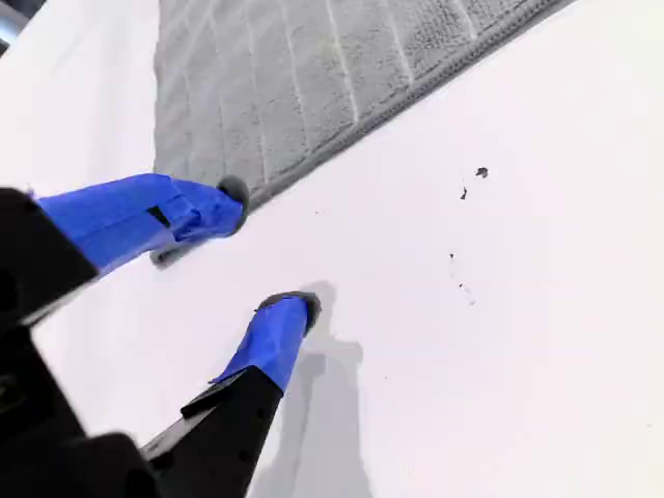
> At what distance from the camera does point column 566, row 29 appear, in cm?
The distance from the camera to point column 566, row 29 is 13.7 cm.
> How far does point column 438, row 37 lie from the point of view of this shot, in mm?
Relative to the camera, point column 438, row 37 sits at a depth of 159 mm.
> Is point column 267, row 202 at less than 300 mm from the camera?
Yes.
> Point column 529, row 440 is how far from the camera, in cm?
The range from the camera to point column 529, row 440 is 11.1 cm.
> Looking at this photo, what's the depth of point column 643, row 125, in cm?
The camera is separated from point column 643, row 125 by 11.9 cm.
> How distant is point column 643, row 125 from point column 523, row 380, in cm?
distance from point column 523, row 380 to point column 643, row 125 is roughly 7.1 cm
